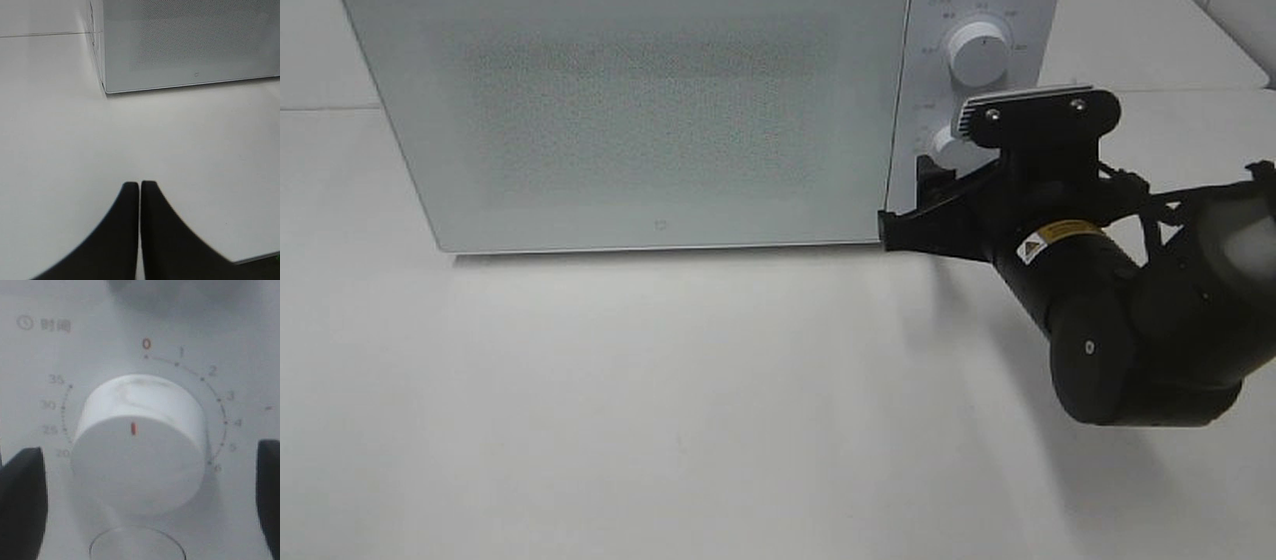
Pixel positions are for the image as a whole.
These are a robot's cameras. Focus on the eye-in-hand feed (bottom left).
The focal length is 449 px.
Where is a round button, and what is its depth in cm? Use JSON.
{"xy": [137, 554], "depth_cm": 16.6}
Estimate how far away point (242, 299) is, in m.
0.110
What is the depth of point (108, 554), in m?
0.168
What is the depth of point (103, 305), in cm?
11.5
